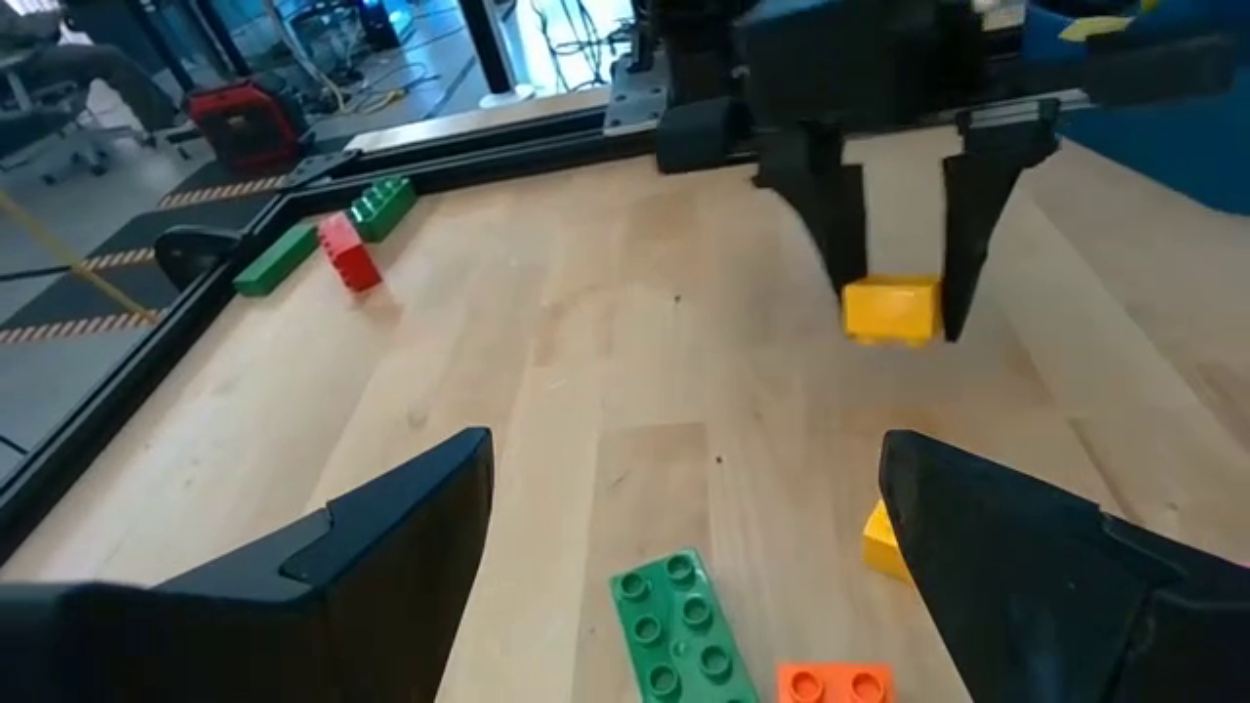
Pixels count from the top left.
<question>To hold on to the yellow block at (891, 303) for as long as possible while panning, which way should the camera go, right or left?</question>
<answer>Right</answer>
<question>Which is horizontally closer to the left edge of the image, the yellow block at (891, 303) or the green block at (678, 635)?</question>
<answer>The green block</answer>
